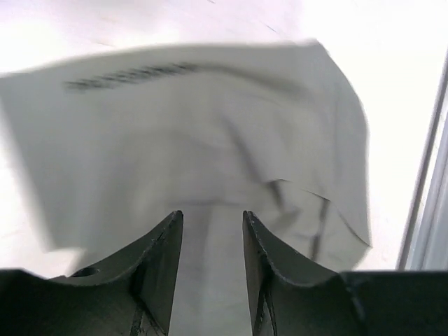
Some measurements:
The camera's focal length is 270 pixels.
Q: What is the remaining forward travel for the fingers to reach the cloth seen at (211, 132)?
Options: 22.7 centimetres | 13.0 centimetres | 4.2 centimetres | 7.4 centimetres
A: 7.4 centimetres
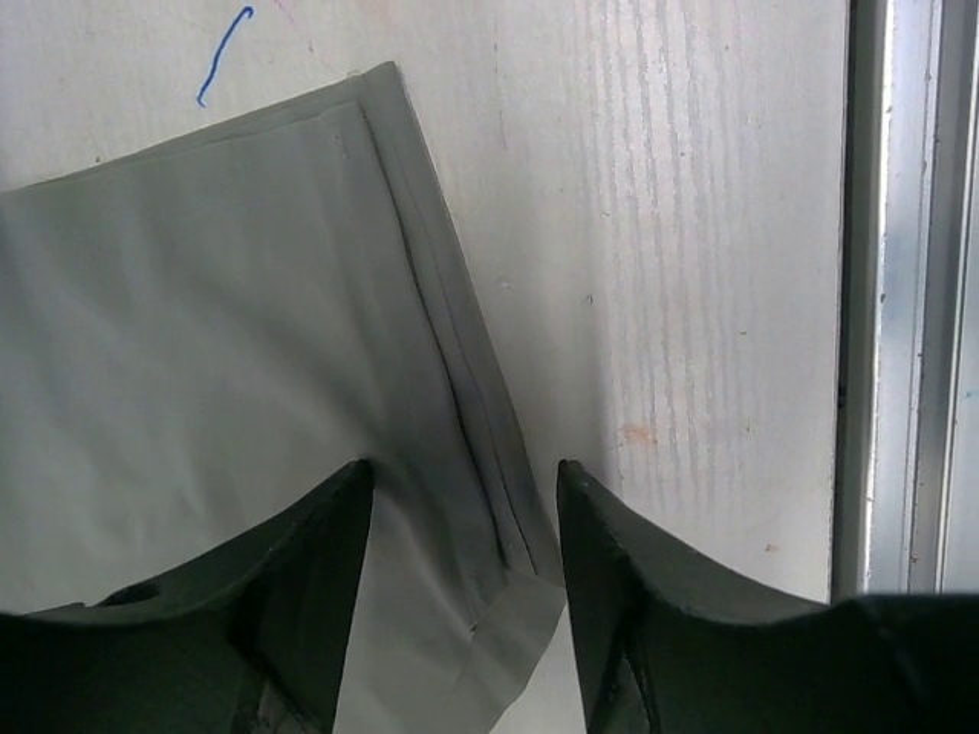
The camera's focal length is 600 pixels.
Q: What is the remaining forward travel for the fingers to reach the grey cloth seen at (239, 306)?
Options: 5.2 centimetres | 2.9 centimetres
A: 2.9 centimetres
